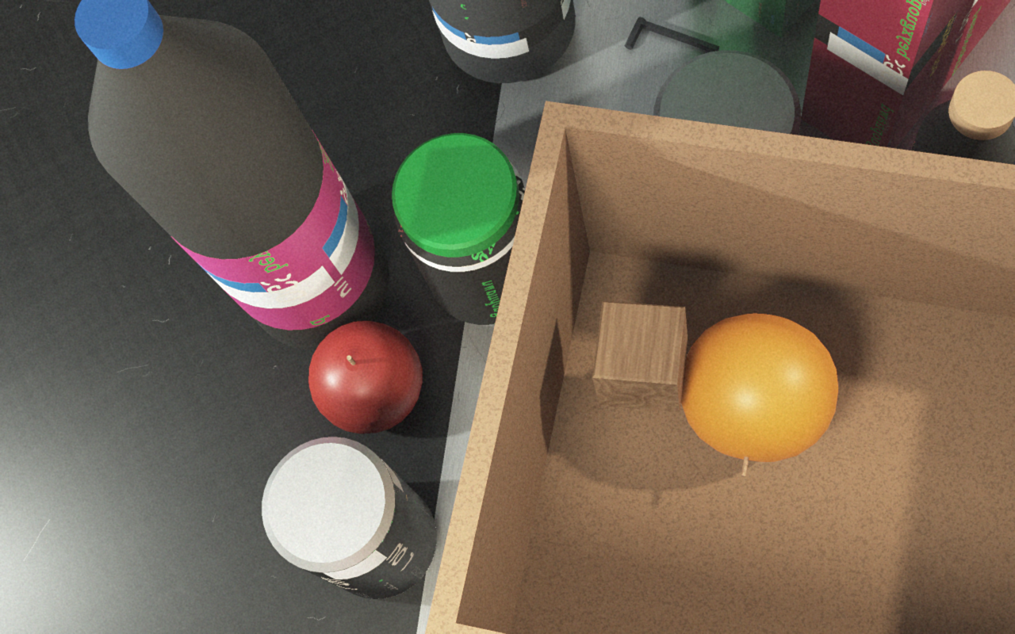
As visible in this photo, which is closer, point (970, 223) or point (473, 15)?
point (970, 223)

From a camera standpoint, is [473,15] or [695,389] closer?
[695,389]

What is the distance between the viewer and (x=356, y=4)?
0.88 meters

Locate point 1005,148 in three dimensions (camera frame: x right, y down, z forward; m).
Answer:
(0.243, -0.082, 0.661)

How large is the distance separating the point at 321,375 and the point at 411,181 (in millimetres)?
125

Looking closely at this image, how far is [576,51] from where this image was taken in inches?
33.34

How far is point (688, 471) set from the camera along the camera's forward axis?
29.64 inches

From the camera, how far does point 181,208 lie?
60.1 cm

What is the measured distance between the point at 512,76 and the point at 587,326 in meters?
0.17

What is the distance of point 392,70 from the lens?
2.825ft

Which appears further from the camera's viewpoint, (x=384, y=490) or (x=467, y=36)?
(x=467, y=36)

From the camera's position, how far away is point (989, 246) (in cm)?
67.1

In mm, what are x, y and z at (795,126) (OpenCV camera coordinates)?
(165, -109, 776)

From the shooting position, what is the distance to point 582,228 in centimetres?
75.5

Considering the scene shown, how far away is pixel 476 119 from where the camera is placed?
2.764 ft

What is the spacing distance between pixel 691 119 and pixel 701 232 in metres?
0.08

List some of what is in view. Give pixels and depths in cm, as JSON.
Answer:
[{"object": "hex key", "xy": [667, 33], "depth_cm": 83.7}, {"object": "bottle", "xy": [230, 168], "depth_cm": 58.6}]

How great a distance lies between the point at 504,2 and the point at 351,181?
15.8 centimetres
